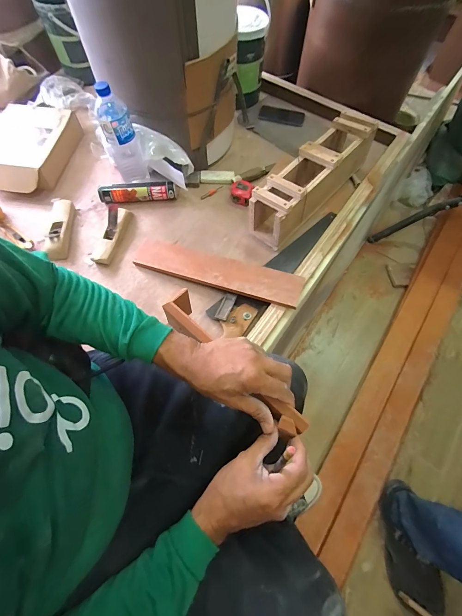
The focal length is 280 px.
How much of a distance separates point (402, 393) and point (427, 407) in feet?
0.469

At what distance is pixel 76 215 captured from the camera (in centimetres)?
79.8

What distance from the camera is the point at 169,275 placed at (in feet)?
2.330

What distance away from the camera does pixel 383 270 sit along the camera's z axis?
114.1cm

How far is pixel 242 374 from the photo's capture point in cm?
35.8

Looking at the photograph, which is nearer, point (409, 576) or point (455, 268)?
point (409, 576)

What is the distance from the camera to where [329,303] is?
1084 mm

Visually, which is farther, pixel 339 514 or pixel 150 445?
pixel 339 514

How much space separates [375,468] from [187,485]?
2.135 feet

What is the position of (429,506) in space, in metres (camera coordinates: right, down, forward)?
(0.478, 0.478, 0.681)

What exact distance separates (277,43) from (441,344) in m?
1.241

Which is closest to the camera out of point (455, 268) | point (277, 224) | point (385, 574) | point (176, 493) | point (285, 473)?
point (285, 473)

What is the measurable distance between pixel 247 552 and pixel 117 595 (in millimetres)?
155

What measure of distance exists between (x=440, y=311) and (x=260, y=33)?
1052mm

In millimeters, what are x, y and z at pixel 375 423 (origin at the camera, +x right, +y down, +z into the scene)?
(439, 352, 859)

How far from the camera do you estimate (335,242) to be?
0.728m

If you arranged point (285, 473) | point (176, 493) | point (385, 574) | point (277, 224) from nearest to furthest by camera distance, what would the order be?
1. point (285, 473)
2. point (176, 493)
3. point (277, 224)
4. point (385, 574)

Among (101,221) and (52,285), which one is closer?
(52,285)

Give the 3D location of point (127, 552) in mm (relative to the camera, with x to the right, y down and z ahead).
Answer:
(-129, 305, 352)

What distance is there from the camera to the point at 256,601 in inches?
13.11

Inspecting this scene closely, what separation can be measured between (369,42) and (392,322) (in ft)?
2.806

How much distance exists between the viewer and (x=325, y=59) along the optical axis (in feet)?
3.005

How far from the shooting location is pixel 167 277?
2.338ft
